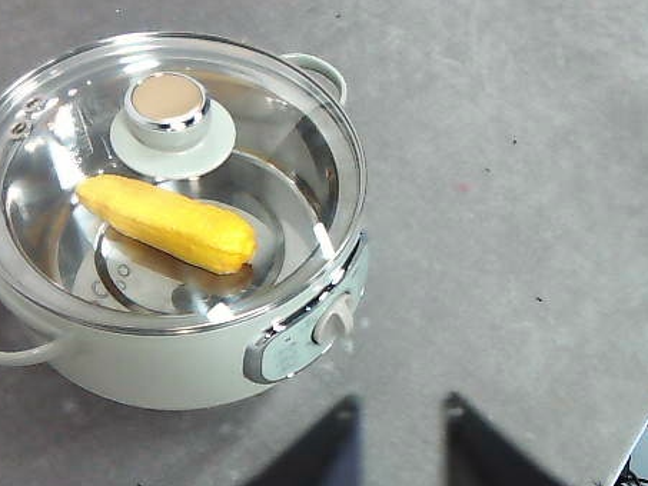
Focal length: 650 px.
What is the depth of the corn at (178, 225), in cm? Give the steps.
Physical span ≈ 12.8 cm
Edges: (77, 184), (251, 254)
Span in the image = √((251 − 77)² + (254 − 184)²) = 188 px
Depth = focal length × physical span / span in the image = 650 × 12.8 / 188 = 44.3 cm
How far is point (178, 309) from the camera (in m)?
0.475
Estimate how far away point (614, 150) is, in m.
0.677
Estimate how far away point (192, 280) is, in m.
0.486
